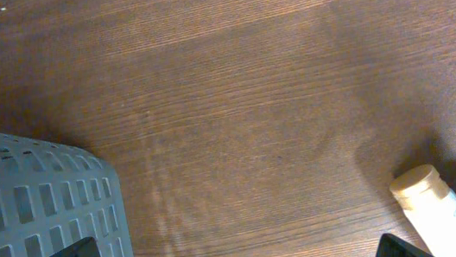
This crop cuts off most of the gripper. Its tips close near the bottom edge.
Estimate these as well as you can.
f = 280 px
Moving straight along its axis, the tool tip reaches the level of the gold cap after 0.17 metres.
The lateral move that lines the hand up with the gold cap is 0.18 metres to the right.
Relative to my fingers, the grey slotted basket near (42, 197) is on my left.
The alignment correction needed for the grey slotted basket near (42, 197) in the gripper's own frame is 0.15 metres to the left and 0.05 metres down.
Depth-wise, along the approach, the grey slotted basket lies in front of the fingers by 0.11 metres.
